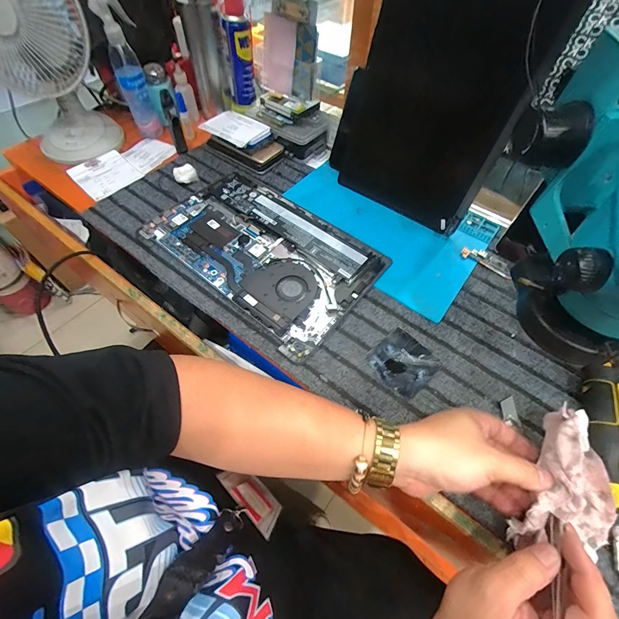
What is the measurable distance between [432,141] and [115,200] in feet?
1.916

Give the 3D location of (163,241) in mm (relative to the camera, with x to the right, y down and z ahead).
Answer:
(-237, -110, 509)

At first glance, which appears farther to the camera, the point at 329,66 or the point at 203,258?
the point at 329,66

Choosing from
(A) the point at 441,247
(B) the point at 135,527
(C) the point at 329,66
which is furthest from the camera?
(C) the point at 329,66

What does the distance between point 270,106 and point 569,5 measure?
458 millimetres

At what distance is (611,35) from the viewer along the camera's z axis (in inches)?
9.90

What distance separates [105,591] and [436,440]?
262 millimetres

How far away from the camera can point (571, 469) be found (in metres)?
0.268

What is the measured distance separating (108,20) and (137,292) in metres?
0.470

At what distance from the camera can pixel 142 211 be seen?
55.4 cm

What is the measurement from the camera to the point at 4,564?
6.35 inches

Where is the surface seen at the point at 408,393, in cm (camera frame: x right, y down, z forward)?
(12.5, 10.6, 39.5)

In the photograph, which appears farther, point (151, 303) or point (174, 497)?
point (151, 303)

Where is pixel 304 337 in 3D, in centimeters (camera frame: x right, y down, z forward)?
(-0.7, 3.8, 42.4)

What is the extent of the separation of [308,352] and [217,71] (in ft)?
2.033

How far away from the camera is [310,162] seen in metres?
0.646

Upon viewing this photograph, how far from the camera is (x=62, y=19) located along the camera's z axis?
475 millimetres

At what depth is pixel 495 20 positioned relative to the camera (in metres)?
0.449

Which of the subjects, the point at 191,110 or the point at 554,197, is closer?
the point at 554,197

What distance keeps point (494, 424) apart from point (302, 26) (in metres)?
0.656

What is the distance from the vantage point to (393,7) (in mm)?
427

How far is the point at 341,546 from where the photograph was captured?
512mm

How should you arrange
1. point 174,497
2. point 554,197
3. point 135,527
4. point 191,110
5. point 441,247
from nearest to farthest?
1. point 135,527
2. point 554,197
3. point 174,497
4. point 441,247
5. point 191,110
